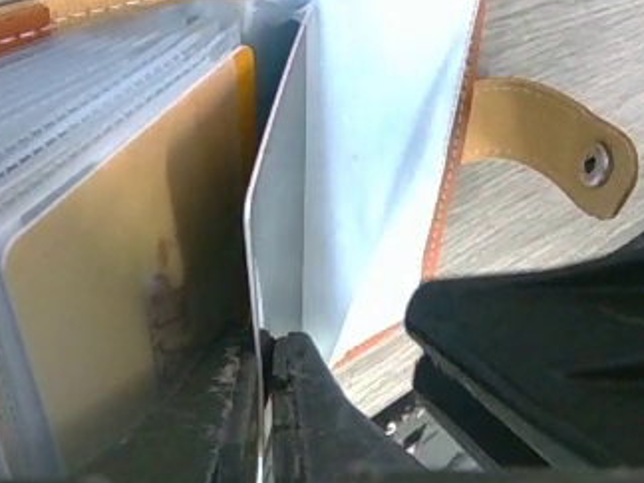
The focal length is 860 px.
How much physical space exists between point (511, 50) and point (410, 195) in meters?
0.050

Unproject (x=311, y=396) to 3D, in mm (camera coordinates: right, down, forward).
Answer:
(-1, 19, 105)

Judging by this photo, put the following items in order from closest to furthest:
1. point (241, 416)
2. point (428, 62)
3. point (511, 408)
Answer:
point (241, 416) → point (511, 408) → point (428, 62)

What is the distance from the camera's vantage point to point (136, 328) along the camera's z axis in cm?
11.7

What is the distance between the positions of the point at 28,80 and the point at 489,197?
15.4 cm

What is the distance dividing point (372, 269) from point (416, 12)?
5.7cm

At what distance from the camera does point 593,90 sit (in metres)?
0.257

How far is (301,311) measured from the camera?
0.172 metres

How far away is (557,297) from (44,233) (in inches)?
4.11

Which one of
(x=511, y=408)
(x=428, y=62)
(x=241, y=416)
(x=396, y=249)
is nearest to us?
(x=241, y=416)

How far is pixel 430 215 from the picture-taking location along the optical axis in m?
0.203

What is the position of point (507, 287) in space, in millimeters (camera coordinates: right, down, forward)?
(36, 9, 171)

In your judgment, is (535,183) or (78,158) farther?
(535,183)

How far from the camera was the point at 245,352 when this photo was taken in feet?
0.419

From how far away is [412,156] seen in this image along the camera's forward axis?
184 millimetres

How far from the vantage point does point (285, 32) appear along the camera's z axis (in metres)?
0.138

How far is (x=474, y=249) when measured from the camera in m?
0.243

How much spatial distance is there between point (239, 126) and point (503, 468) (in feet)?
0.282

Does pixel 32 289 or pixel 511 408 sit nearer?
pixel 32 289

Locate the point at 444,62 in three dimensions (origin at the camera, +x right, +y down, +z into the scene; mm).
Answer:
(25, -37, 179)

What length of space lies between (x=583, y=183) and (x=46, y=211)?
0.436 ft

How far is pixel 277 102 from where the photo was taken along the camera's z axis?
138 mm

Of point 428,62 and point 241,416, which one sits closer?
point 241,416
